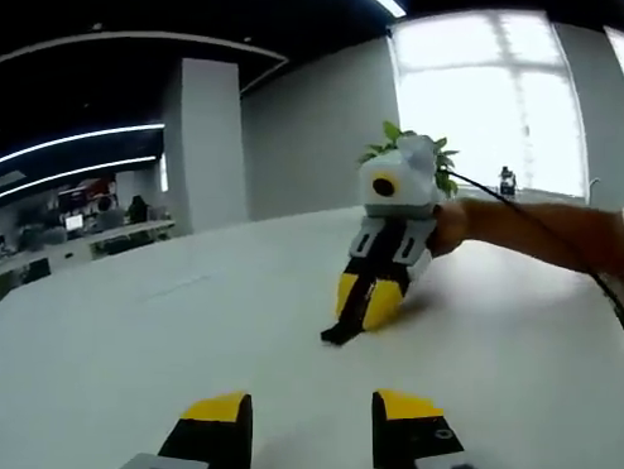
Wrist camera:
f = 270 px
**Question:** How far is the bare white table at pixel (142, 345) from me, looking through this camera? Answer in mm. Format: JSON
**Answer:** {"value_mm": 206}

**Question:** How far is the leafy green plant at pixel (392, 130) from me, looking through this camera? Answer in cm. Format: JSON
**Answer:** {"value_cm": 95.1}

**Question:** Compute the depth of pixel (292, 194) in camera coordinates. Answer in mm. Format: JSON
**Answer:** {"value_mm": 3193}

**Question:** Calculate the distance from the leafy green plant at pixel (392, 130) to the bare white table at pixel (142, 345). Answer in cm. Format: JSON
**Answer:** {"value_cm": 101.8}

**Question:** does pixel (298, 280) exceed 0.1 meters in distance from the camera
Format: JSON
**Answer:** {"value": true}

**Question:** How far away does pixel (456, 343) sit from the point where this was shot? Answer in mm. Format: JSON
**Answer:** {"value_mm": 187}

